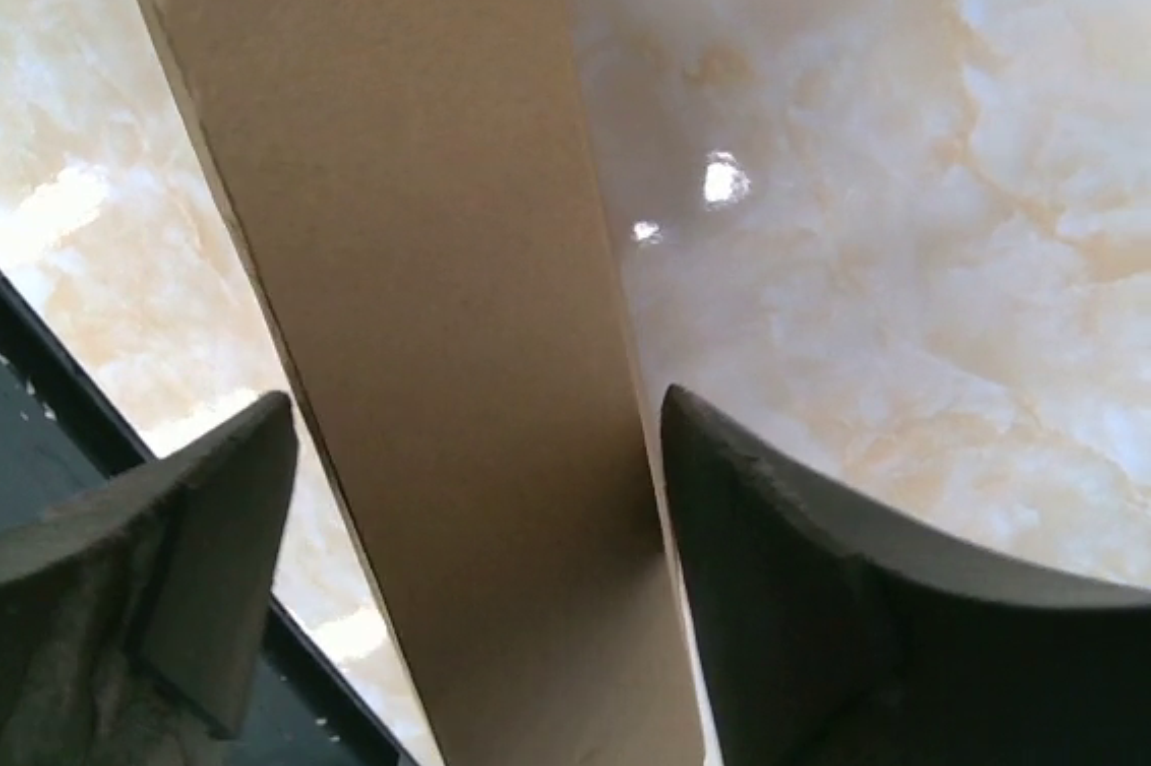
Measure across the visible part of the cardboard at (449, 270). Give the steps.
Physical span ≈ 4.6 cm
Opposite edges: (277, 328), (601, 220)
Span in the image = √((601 - 277)² + (328 - 220)²) = 342 px
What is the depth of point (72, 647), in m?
0.07
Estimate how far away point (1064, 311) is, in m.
0.20
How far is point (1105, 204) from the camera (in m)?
0.19
